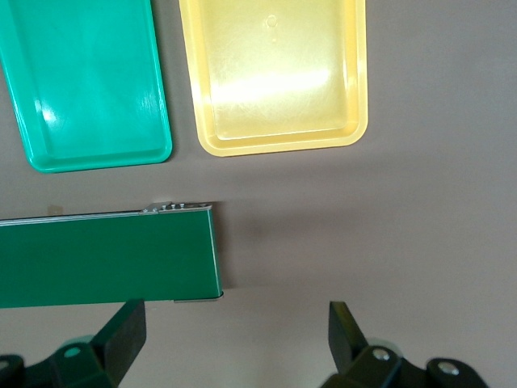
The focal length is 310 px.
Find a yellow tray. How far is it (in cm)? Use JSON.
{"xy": [275, 77], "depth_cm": 49.4}
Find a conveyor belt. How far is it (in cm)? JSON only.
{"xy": [105, 257], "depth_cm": 50.8}
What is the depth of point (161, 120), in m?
0.502
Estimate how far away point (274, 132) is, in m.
0.514
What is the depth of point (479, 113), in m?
0.491
